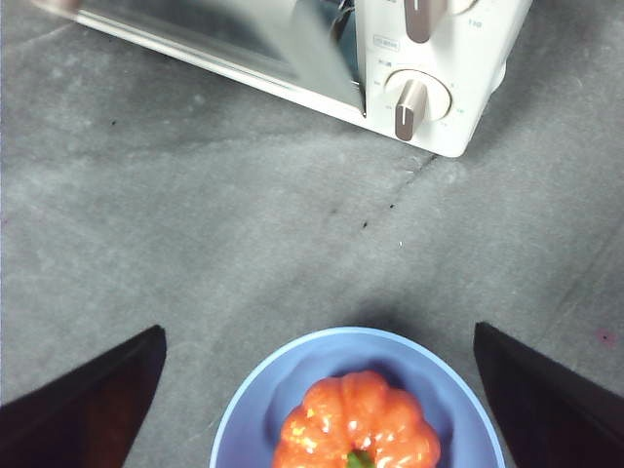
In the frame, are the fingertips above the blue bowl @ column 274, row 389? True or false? true
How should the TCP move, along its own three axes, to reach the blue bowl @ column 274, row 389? 0.025 m left, then 0.092 m down, then 0.086 m forward
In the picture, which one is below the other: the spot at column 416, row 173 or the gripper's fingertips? the gripper's fingertips
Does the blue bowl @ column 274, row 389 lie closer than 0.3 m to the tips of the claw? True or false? true
